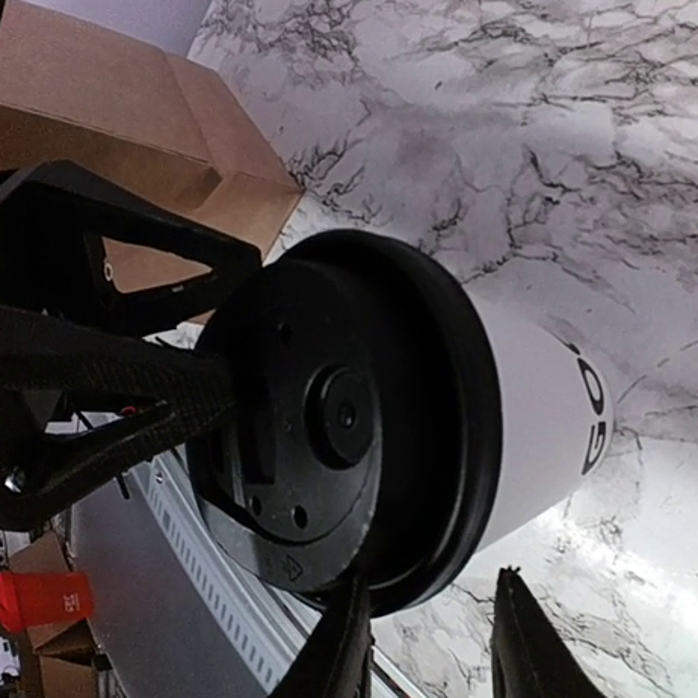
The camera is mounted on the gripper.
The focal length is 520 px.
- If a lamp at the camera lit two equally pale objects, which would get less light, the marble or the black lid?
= the marble
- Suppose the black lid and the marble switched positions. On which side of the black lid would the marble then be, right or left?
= left
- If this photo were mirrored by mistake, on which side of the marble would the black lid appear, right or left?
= right
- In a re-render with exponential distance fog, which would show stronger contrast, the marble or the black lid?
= the black lid
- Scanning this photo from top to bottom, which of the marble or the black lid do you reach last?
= the black lid
